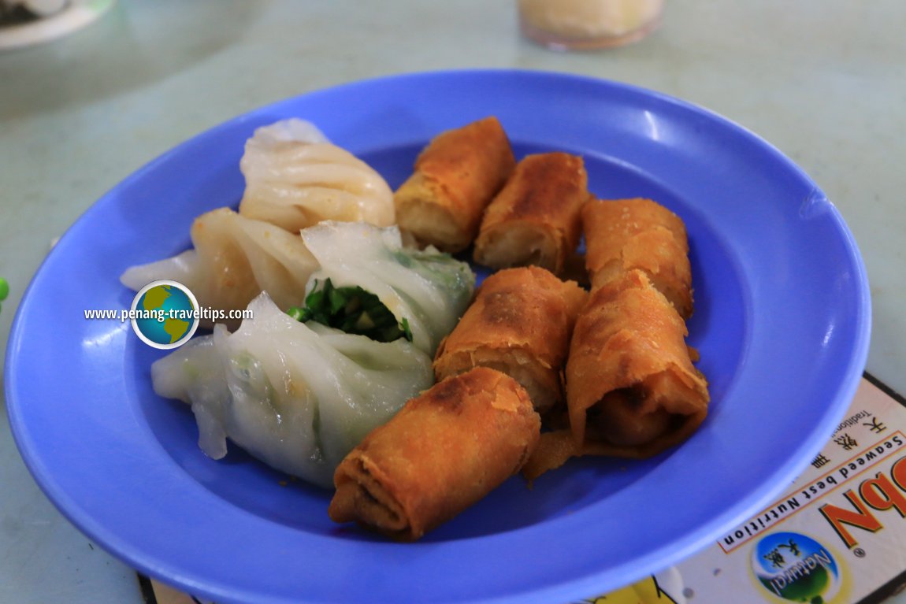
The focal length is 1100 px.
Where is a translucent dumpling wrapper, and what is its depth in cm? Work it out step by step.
Location: (290, 388)
Endpoints: (154, 386), (428, 386)
Span in pixels = 428 − 154 = 274 px
True span ≈ 6.9 cm
Distance = focal length × true span ÷ span in pixels = 1100 × 6.9 ÷ 274 = 27.7 cm
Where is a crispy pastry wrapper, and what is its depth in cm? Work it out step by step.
Location: (436, 455)
Endpoints: (336, 520), (527, 396)
Span in pixels = √((527 − 336)² + (520 − 396)²) = 228 px
True span ≈ 5.2 cm
Distance = focal length × true span ÷ span in pixels = 1100 × 5.2 ÷ 228 = 25.1 cm
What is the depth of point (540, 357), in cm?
27.9
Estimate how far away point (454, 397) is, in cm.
26.0
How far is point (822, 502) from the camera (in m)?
0.26
